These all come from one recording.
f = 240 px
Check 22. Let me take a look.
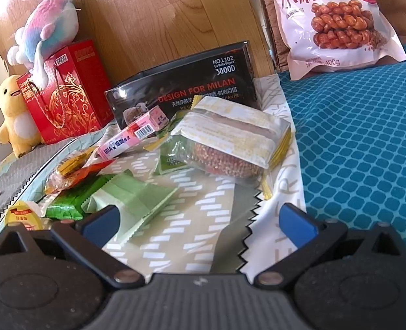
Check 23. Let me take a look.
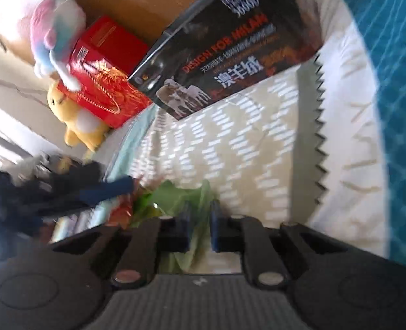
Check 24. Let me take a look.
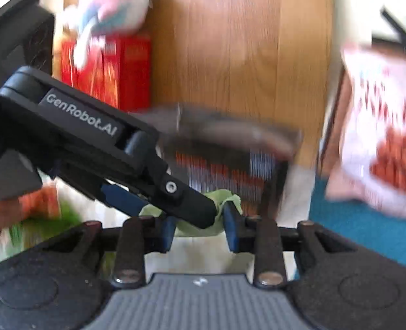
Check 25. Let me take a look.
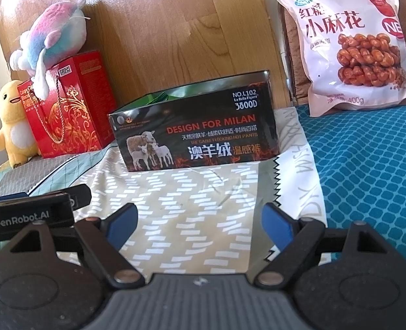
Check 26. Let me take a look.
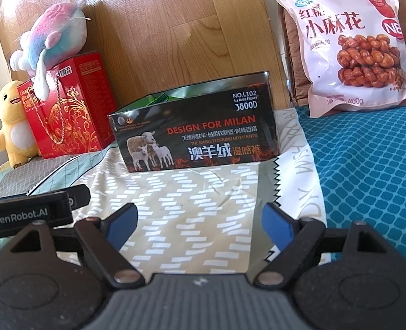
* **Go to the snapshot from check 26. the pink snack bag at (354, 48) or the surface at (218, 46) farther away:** The surface at (218, 46)
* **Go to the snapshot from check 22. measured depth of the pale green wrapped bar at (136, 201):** 18 centimeters
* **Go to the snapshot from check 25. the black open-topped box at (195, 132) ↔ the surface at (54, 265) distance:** 22 centimeters
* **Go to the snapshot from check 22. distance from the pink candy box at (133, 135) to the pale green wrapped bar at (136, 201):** 11 centimeters
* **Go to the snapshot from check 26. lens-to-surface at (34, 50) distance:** 33 centimeters
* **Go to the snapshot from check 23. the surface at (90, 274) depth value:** 5 centimeters
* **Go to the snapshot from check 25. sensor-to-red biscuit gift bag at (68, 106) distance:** 42 centimeters
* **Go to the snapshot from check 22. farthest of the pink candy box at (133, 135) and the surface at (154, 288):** The pink candy box at (133, 135)
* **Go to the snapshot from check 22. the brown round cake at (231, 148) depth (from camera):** 17 centimeters
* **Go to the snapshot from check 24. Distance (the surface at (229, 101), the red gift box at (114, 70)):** 23 centimeters
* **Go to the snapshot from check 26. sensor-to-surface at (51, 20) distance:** 33 centimeters
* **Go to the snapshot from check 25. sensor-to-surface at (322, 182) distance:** 18 centimeters
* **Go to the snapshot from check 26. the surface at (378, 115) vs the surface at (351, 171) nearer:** The surface at (351, 171)
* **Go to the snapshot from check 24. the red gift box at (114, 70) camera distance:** 41 centimeters
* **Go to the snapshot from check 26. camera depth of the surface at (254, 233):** 17 centimeters
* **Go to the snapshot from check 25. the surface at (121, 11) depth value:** 40 centimeters
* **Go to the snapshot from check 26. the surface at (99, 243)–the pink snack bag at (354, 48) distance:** 36 centimeters
